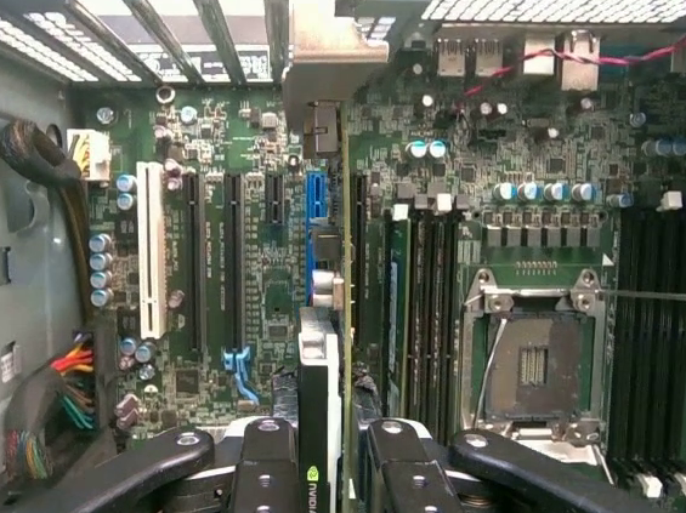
1. For a two-finger grasp, how wide is the empty CPU socket? No need to be exact. Tell me briefly.
It measures about 5cm.
2. Depth of the empty CPU socket from the viewer? No need to be exact. Tell me briefly.
I'd say 25cm.
3. From this vantage point, how far off is the motherboard? No need to be exact. Tell me briefly.
That's 25cm.
